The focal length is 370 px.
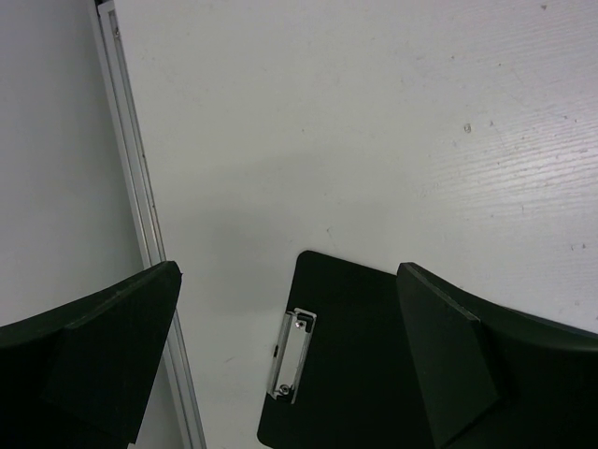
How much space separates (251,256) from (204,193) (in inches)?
3.11

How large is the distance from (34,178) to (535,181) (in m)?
0.48

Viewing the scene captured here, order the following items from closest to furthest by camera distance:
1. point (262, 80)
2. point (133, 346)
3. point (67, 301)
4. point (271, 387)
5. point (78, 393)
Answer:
point (78, 393) < point (133, 346) < point (262, 80) < point (271, 387) < point (67, 301)

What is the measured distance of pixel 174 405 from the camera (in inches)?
17.79

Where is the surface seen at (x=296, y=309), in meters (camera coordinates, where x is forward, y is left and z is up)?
(0.349, 0.005, -0.076)

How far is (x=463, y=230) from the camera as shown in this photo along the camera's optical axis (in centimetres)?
29.9

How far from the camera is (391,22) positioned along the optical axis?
0.29 meters

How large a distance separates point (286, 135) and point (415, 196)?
0.413ft

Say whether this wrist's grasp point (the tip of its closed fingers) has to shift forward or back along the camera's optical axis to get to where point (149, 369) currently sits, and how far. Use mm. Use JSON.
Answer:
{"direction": "back", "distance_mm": 28}

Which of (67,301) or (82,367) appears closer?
(82,367)

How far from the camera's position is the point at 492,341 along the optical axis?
0.08m

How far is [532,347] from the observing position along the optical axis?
6.4 centimetres

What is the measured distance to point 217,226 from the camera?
362 mm

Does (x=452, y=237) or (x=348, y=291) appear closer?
(x=452, y=237)

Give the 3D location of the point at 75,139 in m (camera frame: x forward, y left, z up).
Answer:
(0.431, 0.270, 0.107)

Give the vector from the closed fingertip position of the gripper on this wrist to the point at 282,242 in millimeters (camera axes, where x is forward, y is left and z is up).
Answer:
(195, 12, 4)

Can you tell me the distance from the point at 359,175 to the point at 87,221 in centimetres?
33.2

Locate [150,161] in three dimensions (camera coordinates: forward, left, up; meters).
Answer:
(0.374, 0.155, 0.070)

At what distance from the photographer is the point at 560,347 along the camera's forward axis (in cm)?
6.1

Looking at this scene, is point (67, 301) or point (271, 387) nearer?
point (271, 387)

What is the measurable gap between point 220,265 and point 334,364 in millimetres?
148

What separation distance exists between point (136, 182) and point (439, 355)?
393 mm

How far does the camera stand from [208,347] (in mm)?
384

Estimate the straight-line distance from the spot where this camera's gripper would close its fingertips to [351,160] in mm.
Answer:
190

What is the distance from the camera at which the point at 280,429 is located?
37.2cm

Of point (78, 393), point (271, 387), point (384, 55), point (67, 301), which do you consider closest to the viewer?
point (78, 393)

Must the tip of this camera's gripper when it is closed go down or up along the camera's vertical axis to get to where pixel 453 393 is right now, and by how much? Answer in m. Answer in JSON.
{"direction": "down", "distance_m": 0.027}
